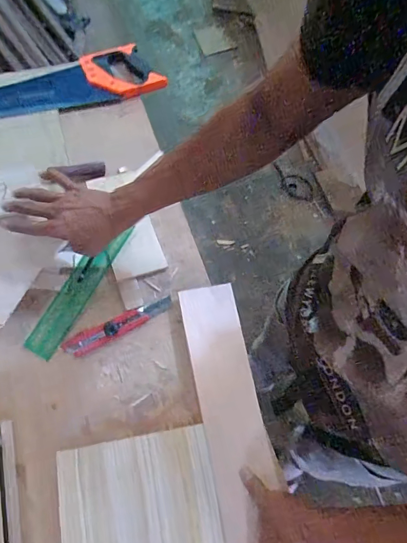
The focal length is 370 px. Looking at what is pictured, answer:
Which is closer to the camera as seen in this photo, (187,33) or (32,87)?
(32,87)

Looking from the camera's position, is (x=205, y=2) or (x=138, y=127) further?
(x=205, y=2)

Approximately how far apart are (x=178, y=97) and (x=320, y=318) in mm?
1619

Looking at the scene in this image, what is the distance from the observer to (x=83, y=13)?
75.59 inches

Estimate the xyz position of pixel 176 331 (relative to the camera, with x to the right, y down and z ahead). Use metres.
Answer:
(-0.046, 0.095, 0.590)

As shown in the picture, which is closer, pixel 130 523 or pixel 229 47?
pixel 130 523

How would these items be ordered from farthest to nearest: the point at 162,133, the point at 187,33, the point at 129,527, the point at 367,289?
the point at 187,33 → the point at 162,133 → the point at 129,527 → the point at 367,289

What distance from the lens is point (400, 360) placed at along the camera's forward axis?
28.8cm

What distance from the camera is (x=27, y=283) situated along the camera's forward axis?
0.57 metres

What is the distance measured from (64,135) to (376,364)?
681 millimetres

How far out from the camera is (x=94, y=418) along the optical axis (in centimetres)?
53.2

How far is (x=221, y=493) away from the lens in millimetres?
498

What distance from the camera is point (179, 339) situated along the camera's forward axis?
0.59 metres

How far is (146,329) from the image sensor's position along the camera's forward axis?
0.58 m

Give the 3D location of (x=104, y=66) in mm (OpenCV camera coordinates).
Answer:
(-202, -414, 754)

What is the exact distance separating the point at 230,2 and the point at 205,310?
2054mm

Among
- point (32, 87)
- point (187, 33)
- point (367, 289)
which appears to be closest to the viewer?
point (367, 289)

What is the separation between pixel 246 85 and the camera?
1887 millimetres

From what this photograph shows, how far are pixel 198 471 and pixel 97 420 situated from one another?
0.531ft

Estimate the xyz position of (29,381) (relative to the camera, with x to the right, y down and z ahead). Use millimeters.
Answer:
(-260, 164, 536)

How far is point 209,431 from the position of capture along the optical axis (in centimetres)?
53.4

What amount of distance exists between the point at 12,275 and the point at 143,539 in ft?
1.36

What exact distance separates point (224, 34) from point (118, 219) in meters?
1.93
